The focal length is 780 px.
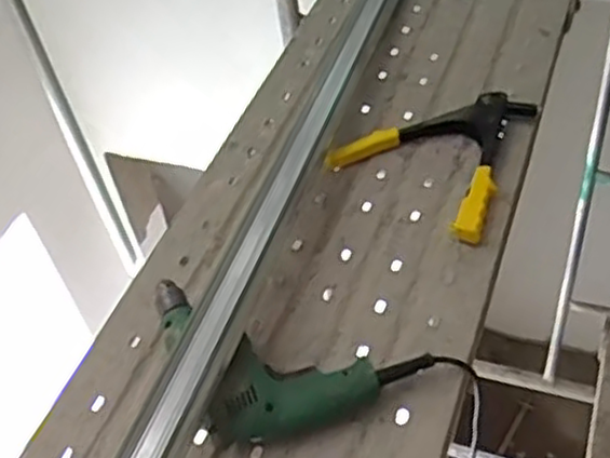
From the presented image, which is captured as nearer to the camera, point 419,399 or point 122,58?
point 419,399

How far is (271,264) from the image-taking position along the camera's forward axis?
0.896m

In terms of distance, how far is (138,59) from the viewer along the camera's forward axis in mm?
1976

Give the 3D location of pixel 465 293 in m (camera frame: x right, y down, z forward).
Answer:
(0.180, 0.072, 0.865)

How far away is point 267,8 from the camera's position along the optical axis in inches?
69.48

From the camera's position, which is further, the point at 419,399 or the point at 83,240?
the point at 83,240

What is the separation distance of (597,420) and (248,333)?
1.059 m

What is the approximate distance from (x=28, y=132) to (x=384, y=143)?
1.101m

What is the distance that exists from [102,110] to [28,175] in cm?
33.7

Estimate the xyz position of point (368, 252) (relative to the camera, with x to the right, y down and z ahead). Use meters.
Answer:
(0.075, 0.027, 0.919)

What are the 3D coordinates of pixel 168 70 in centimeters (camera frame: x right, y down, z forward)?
(-34.6, -40.2, 198.7)

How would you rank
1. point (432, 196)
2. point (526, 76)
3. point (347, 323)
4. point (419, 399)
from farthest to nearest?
1. point (526, 76)
2. point (432, 196)
3. point (347, 323)
4. point (419, 399)

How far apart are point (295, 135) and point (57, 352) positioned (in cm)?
110.5

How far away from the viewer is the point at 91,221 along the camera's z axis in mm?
1913

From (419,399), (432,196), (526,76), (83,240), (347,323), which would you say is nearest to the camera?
(419,399)

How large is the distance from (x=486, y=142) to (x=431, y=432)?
41.5cm

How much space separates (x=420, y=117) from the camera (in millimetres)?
1073

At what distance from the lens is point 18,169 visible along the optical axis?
72.44 inches

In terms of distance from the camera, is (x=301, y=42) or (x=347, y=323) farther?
(x=301, y=42)

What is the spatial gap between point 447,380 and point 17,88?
1337 mm

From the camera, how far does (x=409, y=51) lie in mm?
1146

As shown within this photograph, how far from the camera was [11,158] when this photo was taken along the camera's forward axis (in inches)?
72.08

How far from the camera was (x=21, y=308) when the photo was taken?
6.147 ft
